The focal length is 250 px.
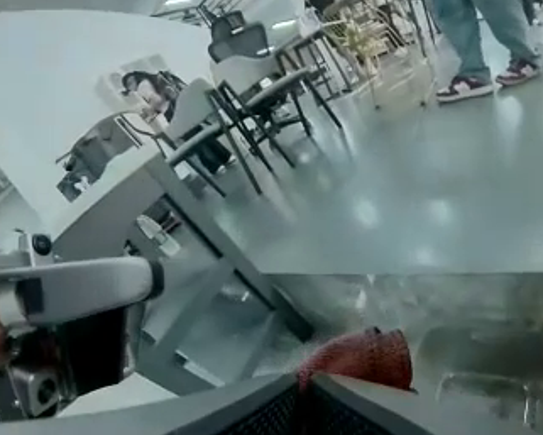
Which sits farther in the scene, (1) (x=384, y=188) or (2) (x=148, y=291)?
(1) (x=384, y=188)

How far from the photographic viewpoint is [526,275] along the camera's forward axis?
300 millimetres

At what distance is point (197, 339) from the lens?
0.92m

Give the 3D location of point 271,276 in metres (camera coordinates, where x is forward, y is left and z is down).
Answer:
(0.773, 0.002, 0.181)

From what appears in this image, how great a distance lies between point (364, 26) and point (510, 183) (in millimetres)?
1986

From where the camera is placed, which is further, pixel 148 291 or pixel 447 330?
pixel 447 330

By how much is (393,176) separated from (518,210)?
0.43 meters

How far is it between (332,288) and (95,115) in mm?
3504

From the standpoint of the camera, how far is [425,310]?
502 mm

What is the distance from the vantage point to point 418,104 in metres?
1.24

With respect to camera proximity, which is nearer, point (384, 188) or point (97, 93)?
point (384, 188)

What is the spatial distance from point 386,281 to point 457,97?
1.09 metres

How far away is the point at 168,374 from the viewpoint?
1.705 ft

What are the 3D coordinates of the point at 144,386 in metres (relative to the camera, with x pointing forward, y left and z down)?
(1.198, 0.743, 0.917)

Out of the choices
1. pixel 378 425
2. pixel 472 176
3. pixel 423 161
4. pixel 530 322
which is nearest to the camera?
pixel 378 425

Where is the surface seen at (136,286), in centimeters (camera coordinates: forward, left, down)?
(12.8, 7.3, 3.5)

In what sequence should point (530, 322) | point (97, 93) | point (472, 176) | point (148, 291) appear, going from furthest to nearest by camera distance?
point (97, 93) > point (472, 176) > point (530, 322) > point (148, 291)

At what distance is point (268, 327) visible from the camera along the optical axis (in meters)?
0.73

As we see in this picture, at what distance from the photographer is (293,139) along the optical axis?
215.4 cm

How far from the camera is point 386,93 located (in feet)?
5.90

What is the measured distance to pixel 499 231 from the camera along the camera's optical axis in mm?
395

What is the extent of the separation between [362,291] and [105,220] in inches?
23.54

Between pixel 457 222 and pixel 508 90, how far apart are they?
3.092 ft
